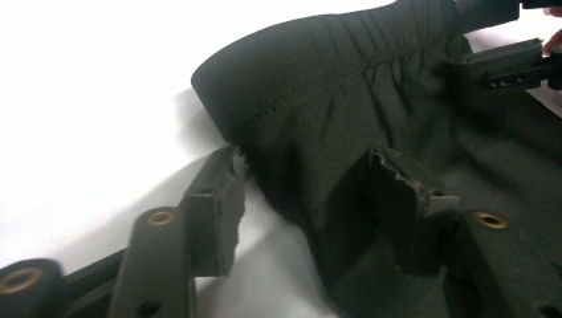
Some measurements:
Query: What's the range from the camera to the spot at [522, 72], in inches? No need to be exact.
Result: 6 in
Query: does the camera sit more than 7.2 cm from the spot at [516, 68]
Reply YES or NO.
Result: YES
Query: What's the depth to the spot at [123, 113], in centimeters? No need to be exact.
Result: 11 cm
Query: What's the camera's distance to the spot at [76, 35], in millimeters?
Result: 117 mm
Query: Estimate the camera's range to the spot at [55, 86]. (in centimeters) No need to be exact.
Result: 10 cm
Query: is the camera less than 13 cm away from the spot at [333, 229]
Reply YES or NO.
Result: YES
